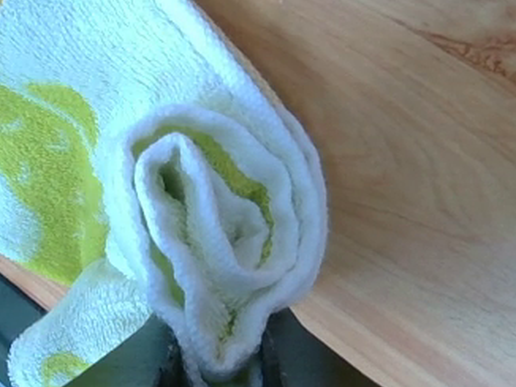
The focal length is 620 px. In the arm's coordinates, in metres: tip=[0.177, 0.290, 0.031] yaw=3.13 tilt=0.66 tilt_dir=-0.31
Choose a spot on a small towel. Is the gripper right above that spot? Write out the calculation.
Small towel: at (72, 70)
Where the gripper would land: (266, 253)
Error right in the image: about -0.045 m
Error up in the image: about 0.045 m
Image right, in the arm's axes = (cos(yaw), sin(yaw)) = (cos(3.13), sin(3.13)) = (-1.000, 0.012)
Image up, in the arm's axes = (-sin(yaw), cos(yaw)) = (-0.012, -1.000)
Move = error right * image right + error up * image up = -0.045 * (-1.000, 0.012) + 0.045 * (-0.012, -1.000) = (0.044, -0.046) m
Goal = tip + move = (0.177, 0.290) + (0.044, -0.046) = (0.221, 0.244) m
Length of the move = sqrt(0.044^2 + (-0.046)^2) = 0.064 m
Lined up (within 0.02 m)? 0.064 >= 0.02, so no
